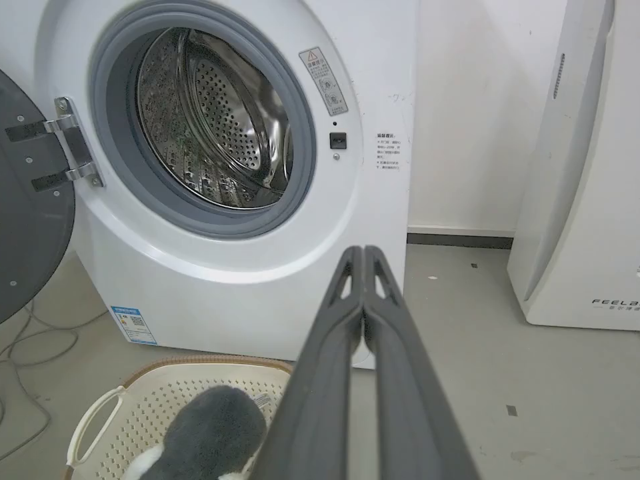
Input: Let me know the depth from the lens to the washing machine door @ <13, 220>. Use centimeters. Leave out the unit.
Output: 50
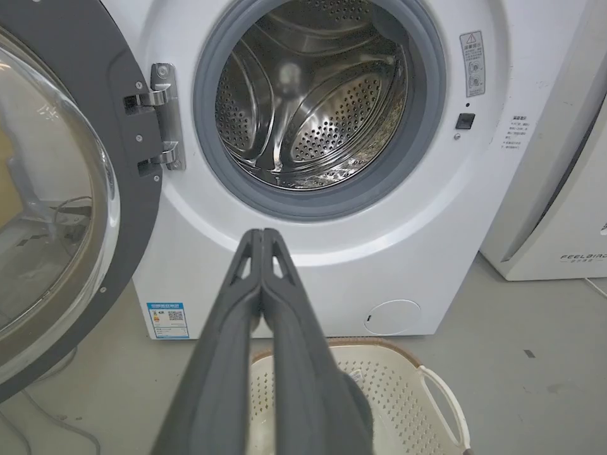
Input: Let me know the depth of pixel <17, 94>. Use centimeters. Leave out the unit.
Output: 21
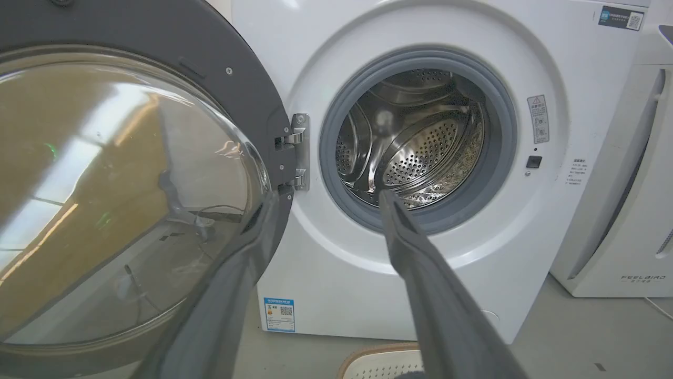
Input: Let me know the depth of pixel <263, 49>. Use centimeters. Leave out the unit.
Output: 38
